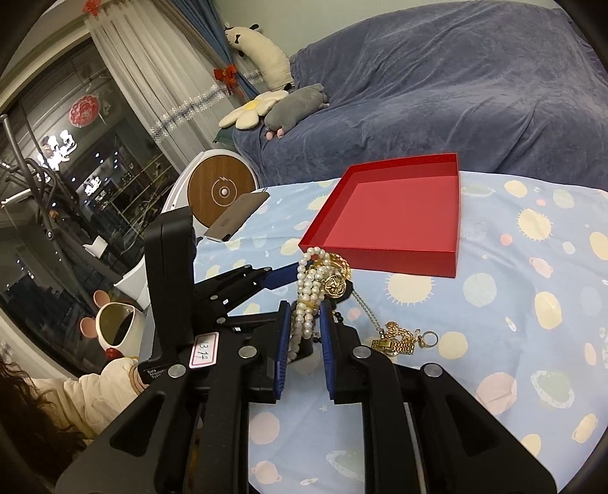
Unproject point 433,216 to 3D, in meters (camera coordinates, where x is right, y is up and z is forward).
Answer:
(0.209, 0.050, 0.337)

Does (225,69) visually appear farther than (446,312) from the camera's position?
Yes

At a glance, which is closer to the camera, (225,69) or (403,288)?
(403,288)

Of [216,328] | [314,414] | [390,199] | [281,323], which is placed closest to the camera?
[281,323]

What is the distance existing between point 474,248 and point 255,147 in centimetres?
134.5

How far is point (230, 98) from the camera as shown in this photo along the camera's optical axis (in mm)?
1533

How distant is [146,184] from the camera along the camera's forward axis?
2.206 m

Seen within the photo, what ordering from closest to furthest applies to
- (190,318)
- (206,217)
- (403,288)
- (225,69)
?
(190,318) → (403,288) → (206,217) → (225,69)

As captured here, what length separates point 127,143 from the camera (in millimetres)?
1920

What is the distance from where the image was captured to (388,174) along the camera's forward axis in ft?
1.491

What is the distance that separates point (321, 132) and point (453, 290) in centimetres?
97.3

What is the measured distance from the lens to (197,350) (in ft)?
0.389

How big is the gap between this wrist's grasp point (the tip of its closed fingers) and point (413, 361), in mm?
168

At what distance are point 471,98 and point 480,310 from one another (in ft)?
2.629

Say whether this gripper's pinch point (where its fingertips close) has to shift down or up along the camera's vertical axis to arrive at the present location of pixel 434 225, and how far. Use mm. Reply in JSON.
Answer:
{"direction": "up", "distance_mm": 70}

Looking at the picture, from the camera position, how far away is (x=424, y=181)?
404mm

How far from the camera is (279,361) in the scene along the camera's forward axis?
3.04 inches

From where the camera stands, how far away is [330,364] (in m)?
0.077

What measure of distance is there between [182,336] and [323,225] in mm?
337

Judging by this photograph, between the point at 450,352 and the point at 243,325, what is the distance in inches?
8.34

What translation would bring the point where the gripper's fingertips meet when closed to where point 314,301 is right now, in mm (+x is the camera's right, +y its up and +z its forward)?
(4, 6, -2)

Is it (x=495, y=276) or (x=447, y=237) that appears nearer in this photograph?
(x=495, y=276)

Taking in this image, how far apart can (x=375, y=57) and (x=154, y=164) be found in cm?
251.9

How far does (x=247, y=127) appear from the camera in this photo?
4.216 feet

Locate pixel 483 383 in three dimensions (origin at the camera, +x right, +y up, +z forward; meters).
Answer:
(0.178, -0.136, 0.151)

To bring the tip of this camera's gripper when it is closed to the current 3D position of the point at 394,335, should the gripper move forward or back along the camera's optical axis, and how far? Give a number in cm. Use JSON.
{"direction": "forward", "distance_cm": 11.7}

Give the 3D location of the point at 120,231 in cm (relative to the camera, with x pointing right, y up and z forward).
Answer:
(-207.0, 17.0, 203.9)
